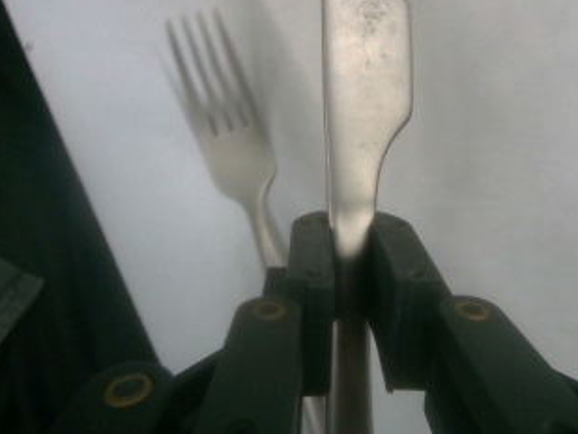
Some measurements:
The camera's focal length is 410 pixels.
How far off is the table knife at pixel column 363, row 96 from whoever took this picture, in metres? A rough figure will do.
~0.09 m

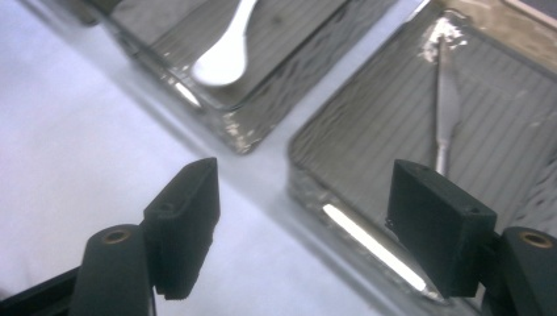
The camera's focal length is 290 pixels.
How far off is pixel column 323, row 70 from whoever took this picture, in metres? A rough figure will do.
~0.25 m

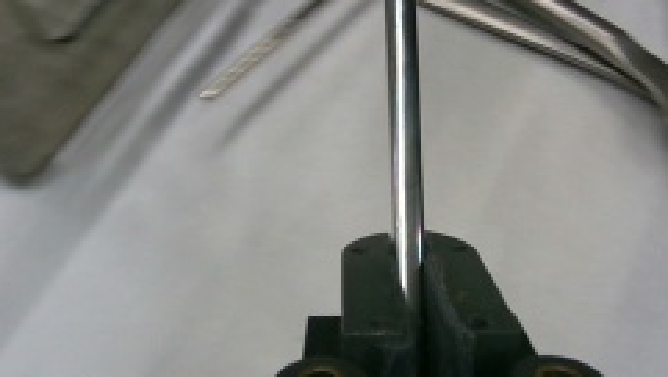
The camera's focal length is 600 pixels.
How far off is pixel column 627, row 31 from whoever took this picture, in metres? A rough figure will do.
~0.22 m

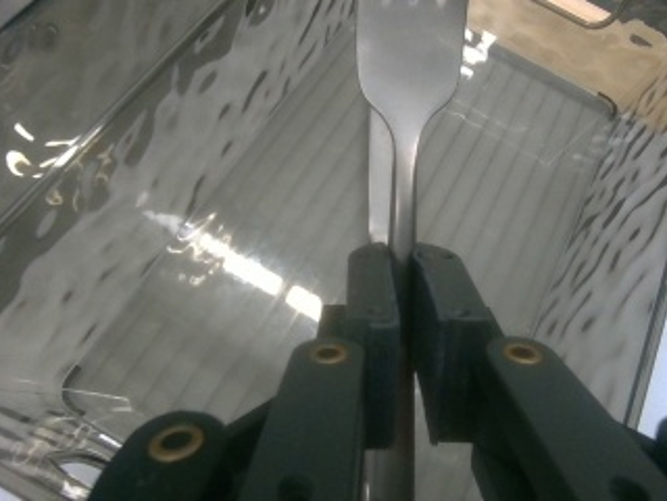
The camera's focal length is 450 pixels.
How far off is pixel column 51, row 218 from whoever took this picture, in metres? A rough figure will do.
~0.12 m

